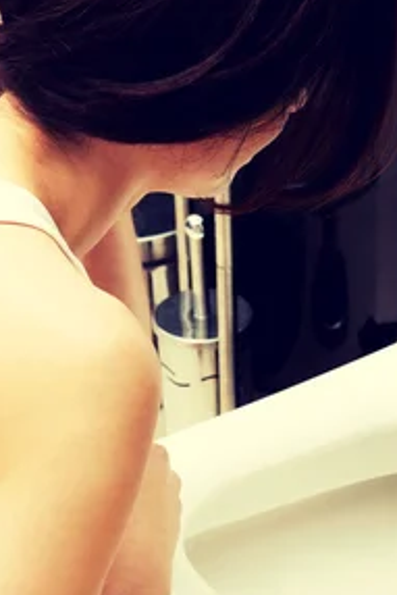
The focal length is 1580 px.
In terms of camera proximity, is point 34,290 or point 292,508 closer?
point 34,290

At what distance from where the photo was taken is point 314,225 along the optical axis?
5.83 feet

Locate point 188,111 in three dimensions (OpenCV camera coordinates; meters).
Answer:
(-0.01, -0.09, 0.78)

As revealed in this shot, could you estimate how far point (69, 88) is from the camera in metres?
0.79

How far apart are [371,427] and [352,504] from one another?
77 mm

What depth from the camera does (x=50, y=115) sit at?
82 centimetres

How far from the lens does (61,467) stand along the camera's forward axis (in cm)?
70

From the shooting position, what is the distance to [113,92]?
780mm

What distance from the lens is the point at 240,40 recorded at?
76 centimetres

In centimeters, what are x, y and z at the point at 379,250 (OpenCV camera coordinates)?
(22, -6, 192)

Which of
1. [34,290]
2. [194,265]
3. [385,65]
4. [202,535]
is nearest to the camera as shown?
[34,290]

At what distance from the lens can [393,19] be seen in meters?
0.83

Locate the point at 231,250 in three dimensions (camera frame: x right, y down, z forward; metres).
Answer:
(0.03, -0.05, 1.62)

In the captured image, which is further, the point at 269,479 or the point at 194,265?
the point at 194,265

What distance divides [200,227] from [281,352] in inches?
10.1

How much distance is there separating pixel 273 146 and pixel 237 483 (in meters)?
0.36

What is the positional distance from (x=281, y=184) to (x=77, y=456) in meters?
0.29

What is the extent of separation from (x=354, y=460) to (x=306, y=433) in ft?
0.16

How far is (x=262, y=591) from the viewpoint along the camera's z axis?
1225 mm

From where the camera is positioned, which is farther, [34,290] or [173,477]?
[173,477]

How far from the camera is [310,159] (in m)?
0.90

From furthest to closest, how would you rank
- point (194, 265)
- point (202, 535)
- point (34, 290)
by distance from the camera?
point (194, 265), point (202, 535), point (34, 290)

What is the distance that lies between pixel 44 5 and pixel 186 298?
0.97m
